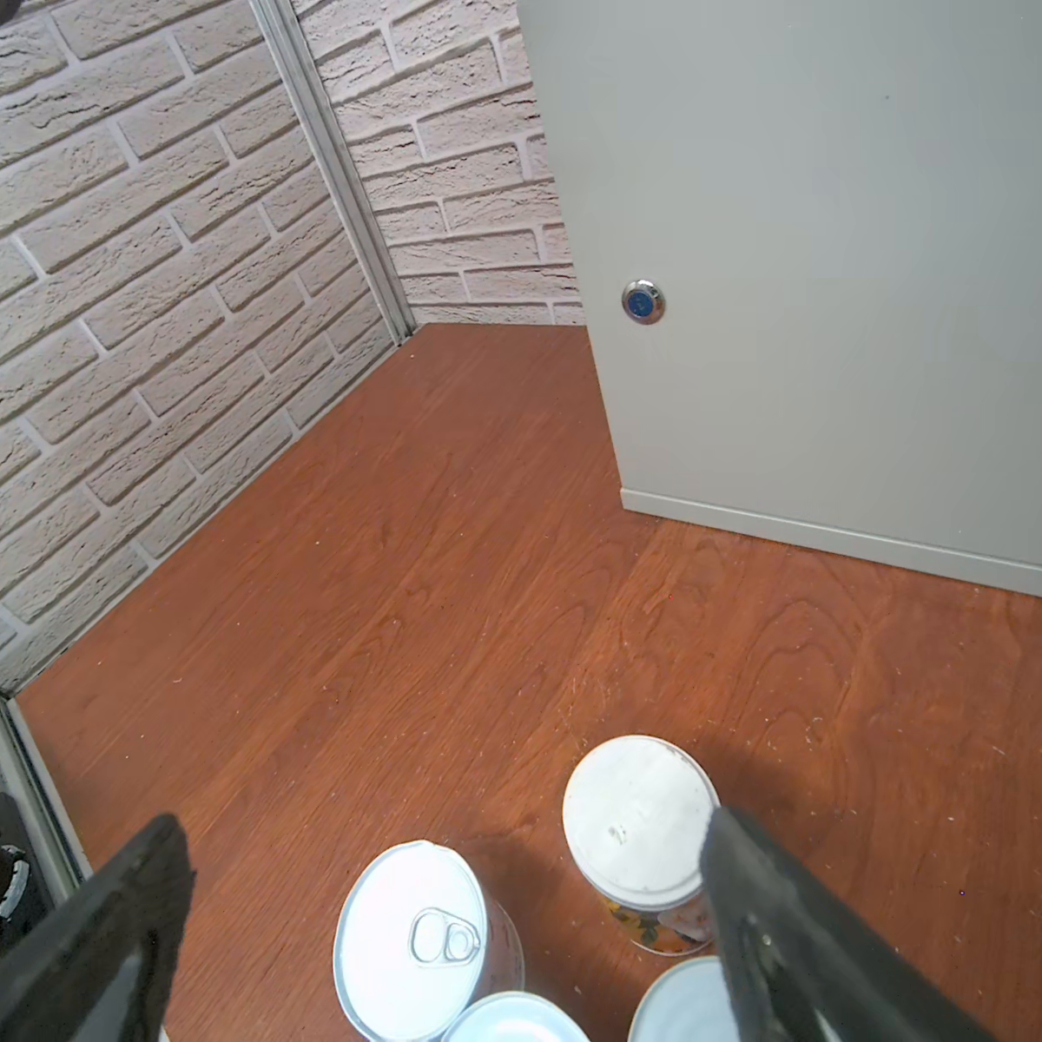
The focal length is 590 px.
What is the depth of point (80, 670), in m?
0.61
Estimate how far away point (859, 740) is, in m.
0.31
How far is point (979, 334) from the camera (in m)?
0.26
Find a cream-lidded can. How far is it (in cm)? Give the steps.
Position in the image: (429, 949)
Edges: (336, 991), (490, 897)
Apparent size = √((490 − 336)² + (991 − 897)²) = 180 px
True size ≈ 7.7 cm
Distance = focal length × true size ÷ apparent size = 590 × 7.7 ÷ 180 = 25.2 cm
